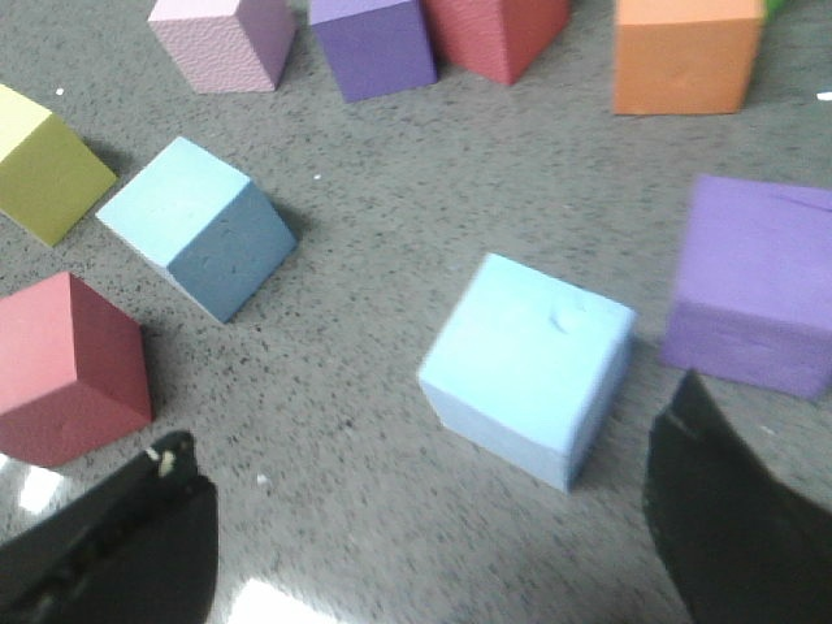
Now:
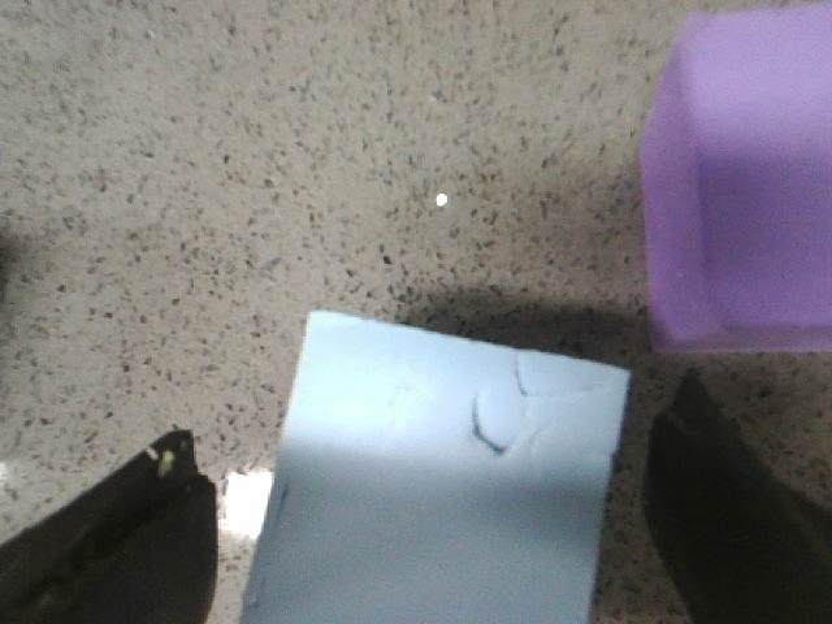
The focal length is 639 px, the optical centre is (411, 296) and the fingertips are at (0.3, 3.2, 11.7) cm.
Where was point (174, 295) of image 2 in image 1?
[392, 269]
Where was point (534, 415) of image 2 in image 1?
[582, 318]
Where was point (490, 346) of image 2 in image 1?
[569, 286]
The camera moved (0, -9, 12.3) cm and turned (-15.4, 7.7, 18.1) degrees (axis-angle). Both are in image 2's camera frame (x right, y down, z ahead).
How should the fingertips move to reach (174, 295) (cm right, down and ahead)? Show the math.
Match in image 1: (392, 269)
Lens distortion: small
With the camera's turn undone = (392, 269) rotated by (15.4, -7.7, -18.1) degrees = (267, 114)
Disparity in y = 114 - 295 = -181 px
Pixels from centre = 114 - 296 = -182 px
Depth = (focal length · move down - pixels from centre · move ahead) / disparity = (639 · (-9) - (-182) · 12.3) / (-181) = (-5751 - (-2238.6)) / (-181) = -3512.4 / (-181) = 19.4 cm
Right of the camera = (x - centre x) · depth / focal length = (174 - 411) · 19.4 / 639 = -7.2 cm
Down from the camera = (y - centre y) · depth / focal length = (295 - 296) · 19.4 / 639 = 0.0 cm
From the fingertips = (right, down, depth) - fingertips = (-7.2, 0.0, 19.4) - (0.3, 3.2, 11.7) = (-7.5, -3.2, 7.7) cm
If I closed now, would that point be between the fingertips? no
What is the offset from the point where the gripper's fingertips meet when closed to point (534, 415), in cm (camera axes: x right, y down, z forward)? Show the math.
Match in image 1: (582, 318)
Lens distortion: small
With the camera's turn undone = (582, 318) rotated by (15.4, -7.7, -18.1) degrees = (469, 106)
Disparity in y = 106 - 415 = -309 px
Pixels from centre = 106 - 296 = -190 px
Depth = (focal length · move down - pixels from centre · move ahead) / disparity = (639 · (-9) - (-190) · 12.3) / (-309) = (-5751 - (-2337)) / (-309) = -3414 / (-309) = 11.0 cm
Right of the camera = (x - centre x) · depth / focal length = (534 - 411) · 11.0 / 639 = 2.1 cm
Down from the camera = (y - centre y) · depth / focal length = (415 - 296) · 11.0 / 639 = 2.0 cm
From the fingertips = (right, down, depth) - fingertips = (2.1, 2.0, 11.0) - (0.3, 3.2, 11.7) = (1.8, -1.2, -0.7) cm
If I closed now, would that point be between the fingertips? maybe
